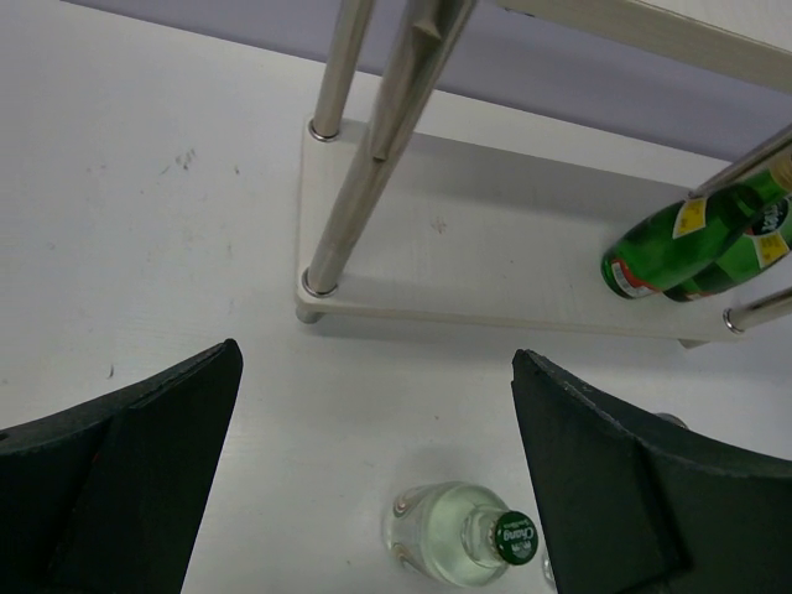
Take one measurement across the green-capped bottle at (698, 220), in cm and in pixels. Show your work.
True span ≈ 5.6 cm
Opposite edges: (687, 199), (719, 256)
Apparent span = sqrt((719 - 687)^2 + (256 - 199)^2) = 65 px
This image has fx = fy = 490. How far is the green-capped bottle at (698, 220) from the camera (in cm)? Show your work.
Distance from the camera = focal length * true span / apparent span = 490 * 5.6 / 65 = 42.2 cm
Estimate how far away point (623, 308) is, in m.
0.487
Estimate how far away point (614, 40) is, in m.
0.184
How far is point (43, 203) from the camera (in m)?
0.413
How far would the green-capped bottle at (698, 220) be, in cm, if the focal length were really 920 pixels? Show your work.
Distance from the camera = focal length * true span / apparent span = 920 * 5.6 / 65 = 79.3 cm
